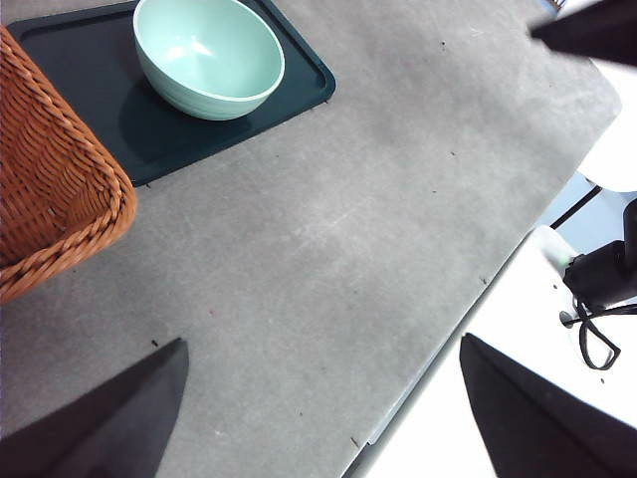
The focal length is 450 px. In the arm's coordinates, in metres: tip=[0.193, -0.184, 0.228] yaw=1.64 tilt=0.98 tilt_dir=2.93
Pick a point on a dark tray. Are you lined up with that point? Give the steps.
Dark tray: pixel (83, 49)
Where the gripper would land, going straight down: (203, 453)
Offset right in the image: about -0.144 m
Offset up in the image: about 0.296 m
Image right, in the arm's axes = (cos(yaw), sin(yaw)) = (cos(1.64), sin(1.64)) = (-0.069, 0.998)
Image up, in the arm's axes = (-sin(yaw), cos(yaw)) = (-0.998, -0.069)
Move = offset right * image right + offset up * image up = -0.144 * (-0.069, 0.998) + 0.296 * (-0.998, -0.069) = (-0.285, -0.164) m
New position = tip + move = (0.193, -0.184) + (-0.285, -0.164) = (-0.092, -0.348) m
Length of the move = sqrt((-0.285)^2 + (-0.164)^2) = 0.329 m
Lined up (within 0.02 m)? 0.329 >= 0.02, so no
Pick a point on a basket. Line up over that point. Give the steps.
Basket: pixel (67, 194)
Where the gripper would land, going straight down: (203, 453)
Offset right in the image: about -0.113 m
Offset up in the image: about 0.142 m
Image right, in the arm's axes = (cos(yaw), sin(yaw)) = (cos(1.64), sin(1.64)) = (-0.069, 0.998)
Image up, in the arm's axes = (-sin(yaw), cos(yaw)) = (-0.998, -0.069)
Move = offset right * image right + offset up * image up = -0.113 * (-0.069, 0.998) + 0.142 * (-0.998, -0.069) = (-0.134, -0.123) m
New position = tip + move = (0.193, -0.184) + (-0.134, -0.123) = (0.059, -0.307) m
Length of the move = sqrt((-0.134)^2 + (-0.123)^2) = 0.182 m
Lined up before moving (within 0.02 m)? 0.182 >= 0.02, so no
